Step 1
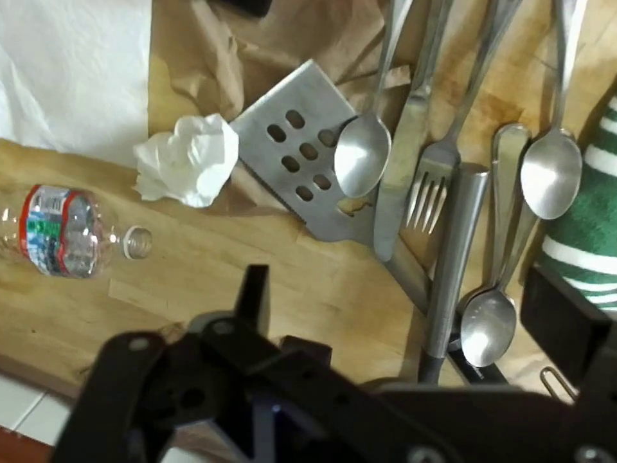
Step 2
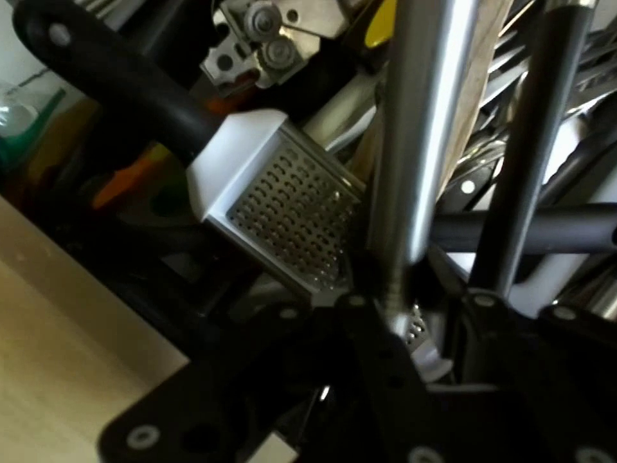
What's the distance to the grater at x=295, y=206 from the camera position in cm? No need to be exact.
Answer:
The camera is 24cm from the grater at x=295, y=206.
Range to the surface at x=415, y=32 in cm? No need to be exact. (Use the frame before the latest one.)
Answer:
The camera is 29cm from the surface at x=415, y=32.
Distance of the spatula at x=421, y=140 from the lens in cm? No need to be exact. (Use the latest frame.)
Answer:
Roughly 13cm from the viewpoint.
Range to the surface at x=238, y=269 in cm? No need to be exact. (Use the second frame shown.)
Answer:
28cm from the camera.
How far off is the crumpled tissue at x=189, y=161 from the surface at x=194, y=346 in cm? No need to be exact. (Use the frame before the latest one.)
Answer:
Just about 23cm.
